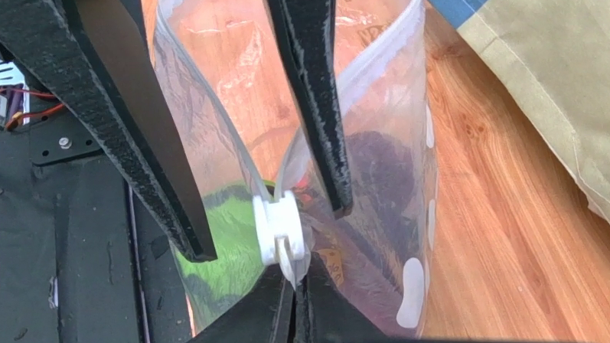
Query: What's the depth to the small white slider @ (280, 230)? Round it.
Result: The small white slider @ (280, 230) sits about 11 cm away.
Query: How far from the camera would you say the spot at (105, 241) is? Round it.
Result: Roughly 41 cm from the viewpoint.
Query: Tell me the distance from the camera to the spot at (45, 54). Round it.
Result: The camera is 9 cm from the spot at (45, 54).
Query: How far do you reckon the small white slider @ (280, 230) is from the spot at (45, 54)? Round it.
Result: The distance is about 6 cm.
